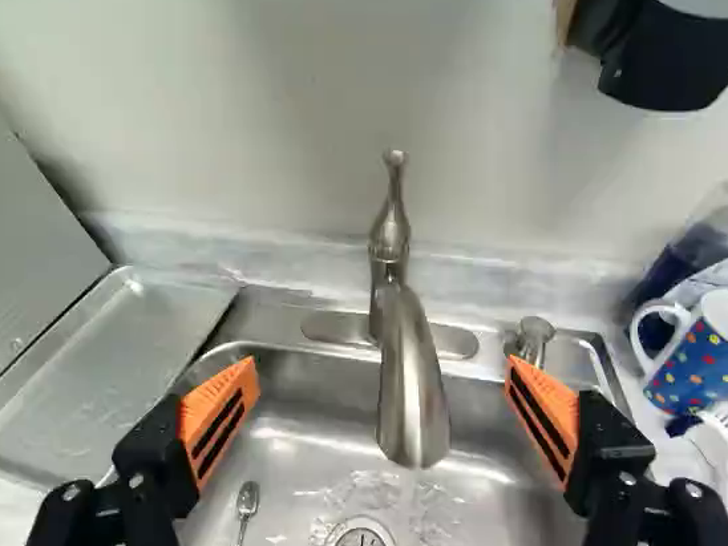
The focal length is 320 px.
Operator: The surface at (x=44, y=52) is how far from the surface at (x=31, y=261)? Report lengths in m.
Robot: 0.26 m.
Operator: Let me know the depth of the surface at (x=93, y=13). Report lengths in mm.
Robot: 354 mm.
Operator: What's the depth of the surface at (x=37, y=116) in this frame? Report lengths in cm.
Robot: 45 cm.
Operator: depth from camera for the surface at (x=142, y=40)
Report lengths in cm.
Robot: 36 cm.
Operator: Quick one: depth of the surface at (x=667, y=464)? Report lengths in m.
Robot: 0.31 m.
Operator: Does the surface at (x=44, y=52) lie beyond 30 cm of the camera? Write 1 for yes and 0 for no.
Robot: 1
